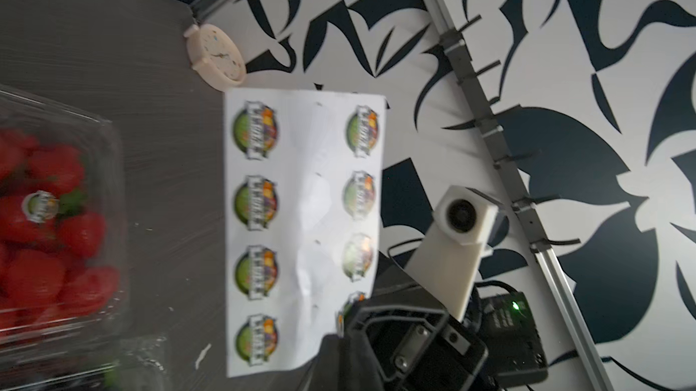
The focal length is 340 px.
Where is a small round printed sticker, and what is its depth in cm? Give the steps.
Pixel: (256, 339)
Opposite edges: (241, 327), (274, 350)
Size in the image = sqrt((274 - 241)**2 + (350 - 327)**2) = 40 px
Real size ~ 1.8 cm
Distance from the camera = focal length * real size / size in the image = 340 * 1.8 / 40 = 15.3 cm
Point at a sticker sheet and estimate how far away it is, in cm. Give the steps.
Pixel: (303, 140)
Opposite edges: (301, 364), (305, 91)
Size in the image = sqrt((305 - 301)**2 + (364 - 91)**2) = 273 px
Real size ~ 11.7 cm
Distance from the camera = focal length * real size / size in the image = 340 * 11.7 / 273 = 14.6 cm
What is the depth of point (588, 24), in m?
0.544
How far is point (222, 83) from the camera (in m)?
0.674
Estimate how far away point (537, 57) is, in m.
0.574
